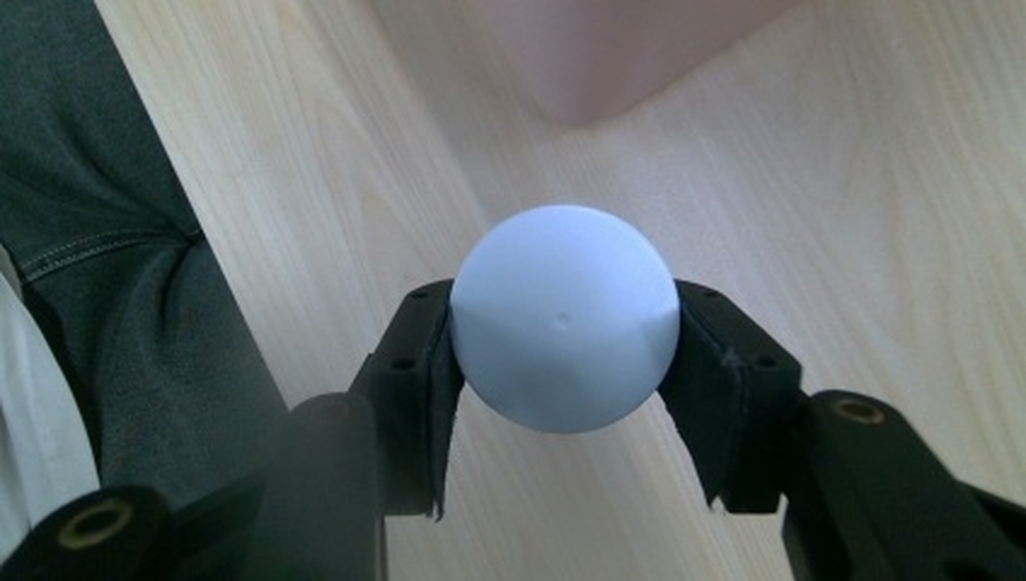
Quick one: is the white ball under 4 inches wide?
Yes
Estimate how far from the lens the white ball is. No need to be exact.
In this image, the depth of the white ball is roughly 3 inches.
